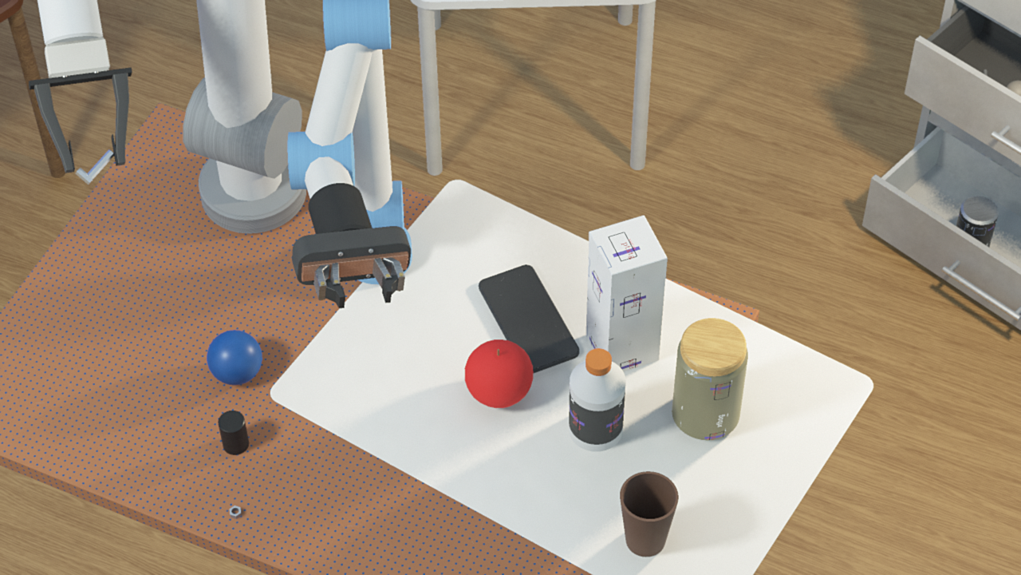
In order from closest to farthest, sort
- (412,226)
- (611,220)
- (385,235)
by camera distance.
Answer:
(385,235) → (412,226) → (611,220)

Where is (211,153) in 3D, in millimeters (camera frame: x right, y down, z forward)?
(-373, -167, 2599)

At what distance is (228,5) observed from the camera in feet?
7.95

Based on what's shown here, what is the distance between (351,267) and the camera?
2.28 m

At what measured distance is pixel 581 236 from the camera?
379.9cm

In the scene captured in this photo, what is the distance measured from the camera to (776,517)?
2414 millimetres

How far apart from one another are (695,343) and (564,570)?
0.983 feet

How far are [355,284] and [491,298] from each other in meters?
0.17

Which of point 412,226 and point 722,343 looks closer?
point 722,343

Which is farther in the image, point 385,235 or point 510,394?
point 510,394

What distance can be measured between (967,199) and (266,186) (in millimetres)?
1499

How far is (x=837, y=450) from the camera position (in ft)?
11.51

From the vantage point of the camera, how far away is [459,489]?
2441 millimetres

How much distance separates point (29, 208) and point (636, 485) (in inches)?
73.10

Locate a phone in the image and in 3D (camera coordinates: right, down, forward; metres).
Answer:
[529, 316], at (0.023, 0.036, 2.586)

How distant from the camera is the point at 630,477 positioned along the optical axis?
92.06 inches

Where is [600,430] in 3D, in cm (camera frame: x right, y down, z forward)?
(10.5, 16.8, 243.7)

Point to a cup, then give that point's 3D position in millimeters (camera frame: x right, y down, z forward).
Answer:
(648,511), at (158, 257, 2391)

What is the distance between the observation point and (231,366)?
248.8 cm
